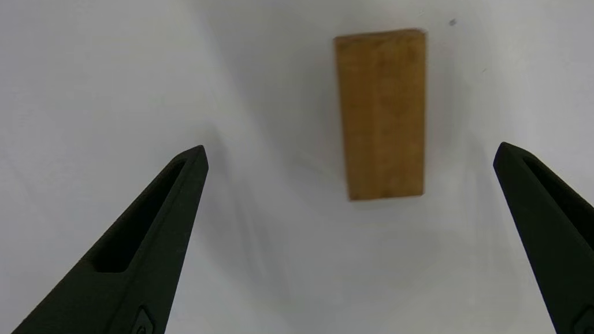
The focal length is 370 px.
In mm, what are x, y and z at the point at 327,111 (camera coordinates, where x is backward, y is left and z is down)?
(-149, -12, -22)

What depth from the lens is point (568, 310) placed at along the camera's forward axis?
8.2cm

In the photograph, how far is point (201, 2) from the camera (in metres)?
0.135

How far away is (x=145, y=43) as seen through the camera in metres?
0.142

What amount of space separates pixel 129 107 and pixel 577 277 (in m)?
0.156

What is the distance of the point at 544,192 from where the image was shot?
0.310 feet

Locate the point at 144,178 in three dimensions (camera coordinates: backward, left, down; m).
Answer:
(-0.164, 0.066, 0.005)

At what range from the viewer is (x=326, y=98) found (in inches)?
5.77

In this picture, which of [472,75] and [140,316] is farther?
[472,75]

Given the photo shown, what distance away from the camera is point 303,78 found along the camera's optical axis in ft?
0.472

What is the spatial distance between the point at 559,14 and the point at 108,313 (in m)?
0.164

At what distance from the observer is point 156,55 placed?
0.472 ft

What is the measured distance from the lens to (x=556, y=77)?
0.138m

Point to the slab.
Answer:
[381,114]

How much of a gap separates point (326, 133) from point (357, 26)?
0.139 ft

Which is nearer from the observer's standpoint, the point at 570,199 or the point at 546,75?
the point at 570,199

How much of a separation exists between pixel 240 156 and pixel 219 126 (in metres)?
0.015
